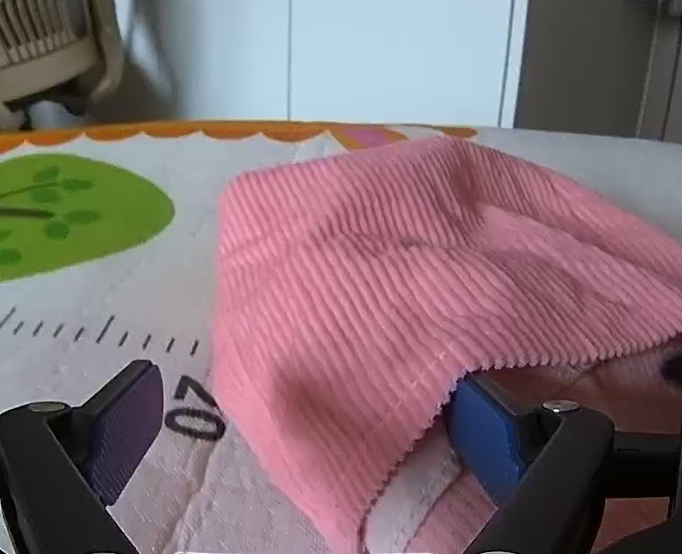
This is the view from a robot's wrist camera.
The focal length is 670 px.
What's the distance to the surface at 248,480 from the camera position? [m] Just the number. 0.204
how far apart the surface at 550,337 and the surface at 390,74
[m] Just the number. 0.764
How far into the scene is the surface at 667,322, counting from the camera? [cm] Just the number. 17.3
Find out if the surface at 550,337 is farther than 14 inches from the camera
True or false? false
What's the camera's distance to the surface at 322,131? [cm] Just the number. 42.2
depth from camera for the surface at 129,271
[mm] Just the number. 301
